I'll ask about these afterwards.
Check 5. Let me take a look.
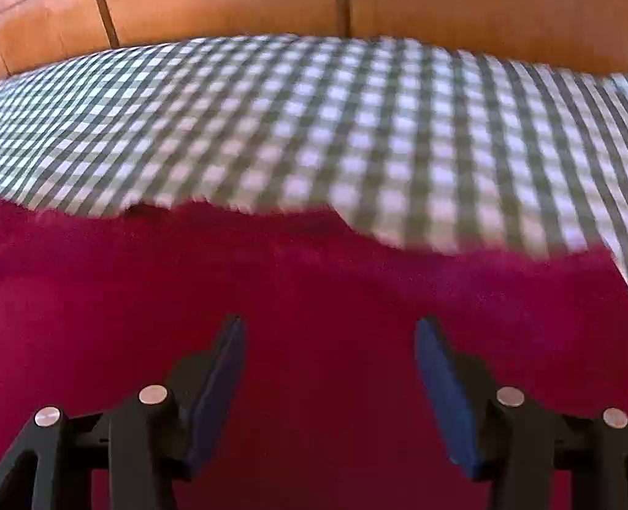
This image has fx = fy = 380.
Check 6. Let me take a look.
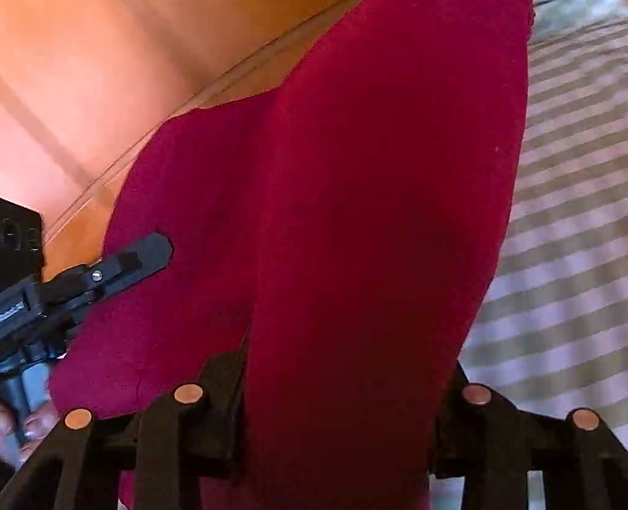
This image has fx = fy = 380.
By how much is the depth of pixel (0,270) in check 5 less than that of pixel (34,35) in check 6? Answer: 271 millimetres
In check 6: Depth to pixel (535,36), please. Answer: 350 millimetres
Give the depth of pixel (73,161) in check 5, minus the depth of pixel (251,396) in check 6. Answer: 197 millimetres
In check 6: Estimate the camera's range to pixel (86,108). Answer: 565 millimetres
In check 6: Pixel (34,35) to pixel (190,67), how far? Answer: 327 millimetres
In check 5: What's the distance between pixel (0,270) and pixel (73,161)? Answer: 139 millimetres
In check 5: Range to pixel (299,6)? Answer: 398 millimetres
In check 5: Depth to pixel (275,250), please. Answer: 169 millimetres
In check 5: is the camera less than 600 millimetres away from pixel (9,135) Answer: yes
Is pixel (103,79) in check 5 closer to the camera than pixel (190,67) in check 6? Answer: yes
